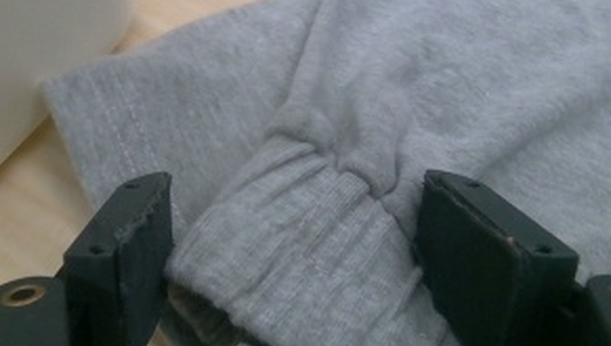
Measured point to point, the spot at (244, 61) and the ribbed cuff at (303, 238) are 2.6 inches apart.
The ribbed cuff at (303, 238) has a depth from the camera of 3.6 inches.
The depth gap between the spot at (152, 311) and the farther spot at (244, 61) is 2.2 inches.
The spot at (213, 317) lies at roughly 3.3 inches from the camera.
